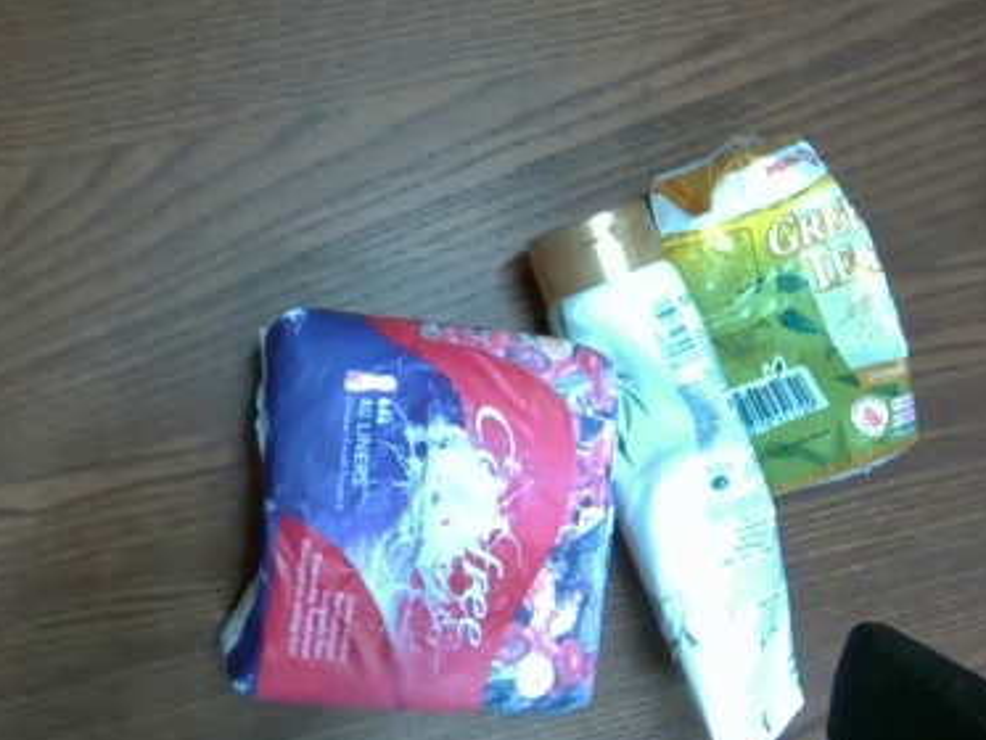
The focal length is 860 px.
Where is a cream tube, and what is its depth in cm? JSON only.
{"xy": [696, 508], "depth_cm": 31.3}
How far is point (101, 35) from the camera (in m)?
0.353
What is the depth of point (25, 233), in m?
0.342
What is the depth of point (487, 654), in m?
0.283
